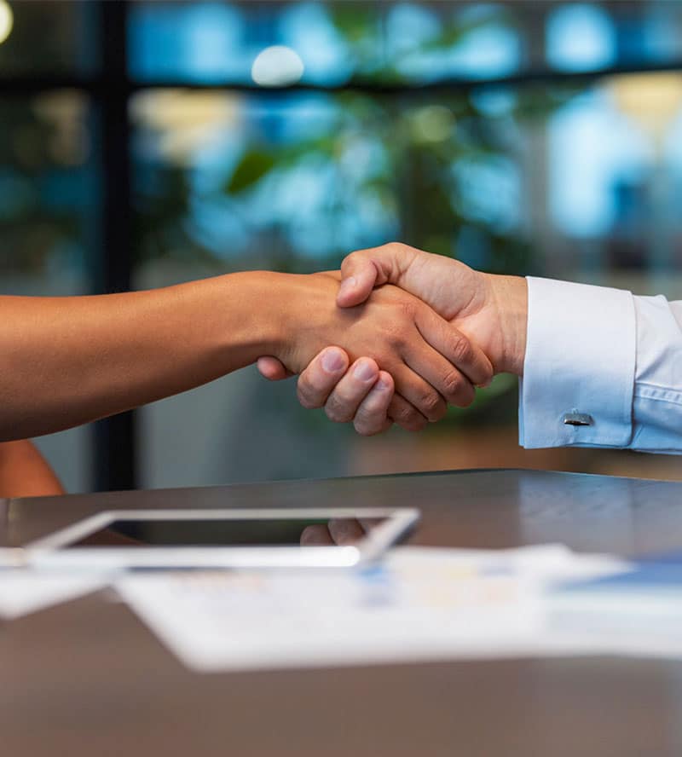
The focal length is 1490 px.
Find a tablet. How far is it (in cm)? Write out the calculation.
Position in the image: (225, 539)
Endpoints: (27, 546), (416, 522)
Size in the image = √((416 - 27)² + (546 - 522)²) = 390 px
True size ≈ 20.3 cm
Distance from the camera = focal length × true size / size in the image = 1490 × 20.3 / 390 = 77.6 cm
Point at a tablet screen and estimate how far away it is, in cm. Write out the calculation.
Position in the image: (228, 531)
Endpoints: (66, 546), (381, 521)
Size in the image = √((381 - 66)² + (546 - 521)²) = 316 px
True size ≈ 16.8 cm
Distance from the camera = focal length × true size / size in the image = 1490 × 16.8 / 316 = 79.2 cm
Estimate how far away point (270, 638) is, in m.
0.638
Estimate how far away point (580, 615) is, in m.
0.658
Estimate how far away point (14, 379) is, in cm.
109.8
